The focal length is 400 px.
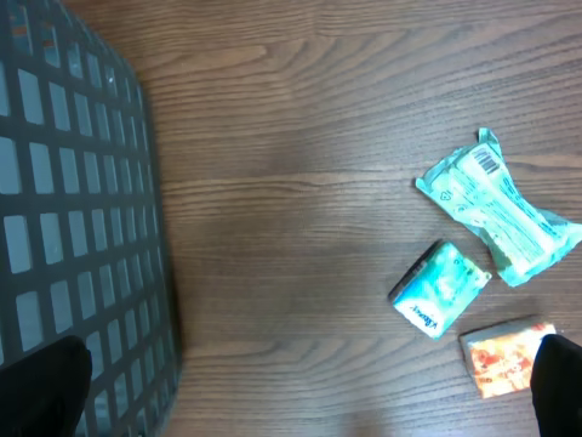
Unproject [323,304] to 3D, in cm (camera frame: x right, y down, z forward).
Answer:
(3.1, 8.3, 38.1)

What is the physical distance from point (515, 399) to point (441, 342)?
0.087 metres

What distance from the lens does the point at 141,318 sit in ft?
0.965

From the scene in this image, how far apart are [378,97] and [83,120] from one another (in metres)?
0.244

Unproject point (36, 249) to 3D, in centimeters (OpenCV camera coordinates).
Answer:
(-12.0, 1.5, 18.8)

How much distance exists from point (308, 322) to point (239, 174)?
15.9 centimetres

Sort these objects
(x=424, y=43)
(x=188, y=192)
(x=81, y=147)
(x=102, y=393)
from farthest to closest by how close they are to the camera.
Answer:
(x=188, y=192)
(x=424, y=43)
(x=81, y=147)
(x=102, y=393)

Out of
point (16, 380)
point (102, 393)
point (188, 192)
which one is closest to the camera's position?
point (16, 380)

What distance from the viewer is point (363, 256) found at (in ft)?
1.221

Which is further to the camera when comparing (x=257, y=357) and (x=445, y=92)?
(x=257, y=357)

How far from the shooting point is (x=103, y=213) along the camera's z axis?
25.7cm

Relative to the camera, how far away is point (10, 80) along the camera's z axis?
0.601 ft

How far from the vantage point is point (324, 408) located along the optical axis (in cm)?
38.8

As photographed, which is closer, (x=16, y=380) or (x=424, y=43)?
(x=16, y=380)

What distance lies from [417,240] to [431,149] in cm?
8.4

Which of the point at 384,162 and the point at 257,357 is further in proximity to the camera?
the point at 257,357

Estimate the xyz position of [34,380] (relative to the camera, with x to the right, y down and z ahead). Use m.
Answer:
(-0.045, 0.029, 0.070)

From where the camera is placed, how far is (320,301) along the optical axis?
381 millimetres

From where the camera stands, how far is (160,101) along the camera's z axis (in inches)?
15.29

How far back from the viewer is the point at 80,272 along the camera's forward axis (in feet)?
0.731

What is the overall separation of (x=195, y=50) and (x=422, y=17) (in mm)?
213

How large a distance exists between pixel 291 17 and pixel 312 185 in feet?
0.514

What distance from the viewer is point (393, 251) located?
0.368 m
